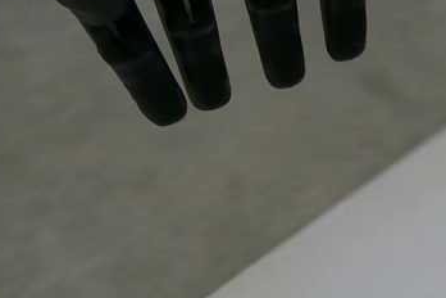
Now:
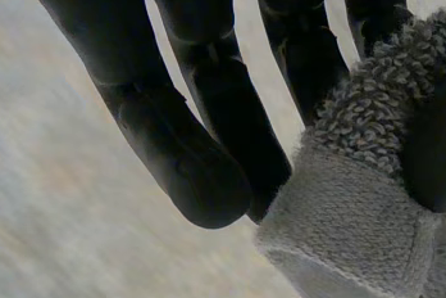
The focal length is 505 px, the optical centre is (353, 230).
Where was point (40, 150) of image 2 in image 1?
out of view
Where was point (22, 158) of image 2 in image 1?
out of view
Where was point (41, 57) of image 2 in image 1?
out of view
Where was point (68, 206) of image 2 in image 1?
out of view
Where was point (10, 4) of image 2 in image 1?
out of view
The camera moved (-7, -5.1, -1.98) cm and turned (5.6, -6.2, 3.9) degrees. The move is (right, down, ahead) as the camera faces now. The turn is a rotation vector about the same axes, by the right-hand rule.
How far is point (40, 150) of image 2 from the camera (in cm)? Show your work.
Match in image 1: out of view, so can't triangulate
Depth ≈ 56.7 cm
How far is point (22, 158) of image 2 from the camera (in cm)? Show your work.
Match in image 1: out of view, so can't triangulate
Depth ≈ 56.3 cm
